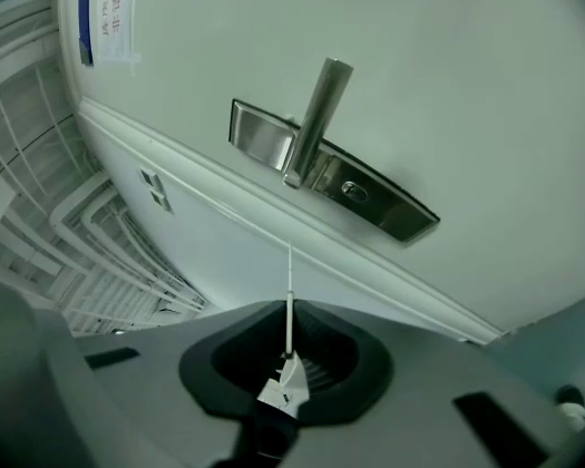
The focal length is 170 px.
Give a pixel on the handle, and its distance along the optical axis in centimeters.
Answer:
[318,119], 11.9 centimeters

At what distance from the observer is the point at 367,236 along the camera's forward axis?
11.22 inches

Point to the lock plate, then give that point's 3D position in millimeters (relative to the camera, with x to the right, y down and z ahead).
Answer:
[380, 193], at (115, -52, 200)

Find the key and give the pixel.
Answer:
(290, 292)

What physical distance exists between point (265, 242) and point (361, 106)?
1.197ft

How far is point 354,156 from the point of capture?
7.46 inches

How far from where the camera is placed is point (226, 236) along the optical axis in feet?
1.74

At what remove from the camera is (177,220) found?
25.47 inches

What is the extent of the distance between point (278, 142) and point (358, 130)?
0.10m

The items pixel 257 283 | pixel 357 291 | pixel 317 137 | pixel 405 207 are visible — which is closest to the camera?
pixel 317 137

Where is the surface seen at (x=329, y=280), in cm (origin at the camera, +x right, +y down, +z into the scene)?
(10.0, 12.7, 45.0)

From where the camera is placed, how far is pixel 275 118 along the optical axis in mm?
183

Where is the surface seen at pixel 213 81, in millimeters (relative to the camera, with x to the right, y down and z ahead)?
(-113, -212, 169)

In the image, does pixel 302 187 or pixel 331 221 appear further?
pixel 331 221

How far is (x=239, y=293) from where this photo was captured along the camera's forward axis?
4.016ft

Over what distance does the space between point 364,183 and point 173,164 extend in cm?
41.4

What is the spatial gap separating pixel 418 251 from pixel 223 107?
39.8cm

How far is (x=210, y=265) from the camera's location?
0.99 metres

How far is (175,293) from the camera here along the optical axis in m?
2.64

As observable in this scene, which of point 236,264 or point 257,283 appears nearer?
point 236,264
